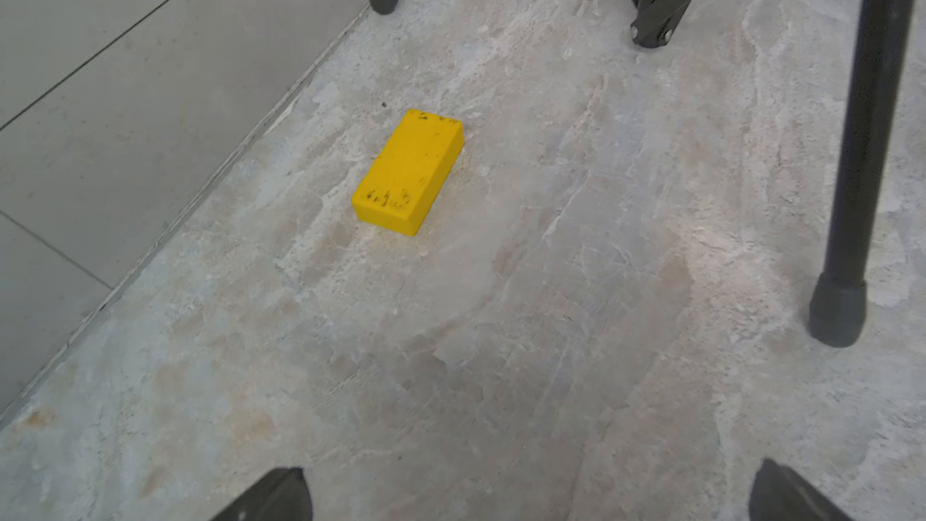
How far across, left or right, is the yellow block from the jaws? Roughly is fine.
0.06 m to the left.
how far in front of the tool tip is the yellow block, along the approach
Roughly is fine.
0.13 m.
